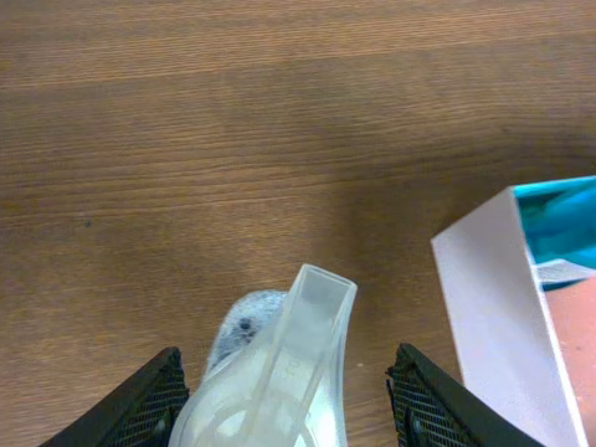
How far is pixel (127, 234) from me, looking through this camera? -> approx. 0.26 m
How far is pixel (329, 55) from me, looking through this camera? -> approx. 0.30 m
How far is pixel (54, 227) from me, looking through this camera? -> approx. 0.26 m
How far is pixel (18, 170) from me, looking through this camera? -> approx. 0.27 m
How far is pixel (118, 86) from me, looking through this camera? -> approx. 0.29 m
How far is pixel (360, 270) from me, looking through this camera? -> approx. 0.25 m
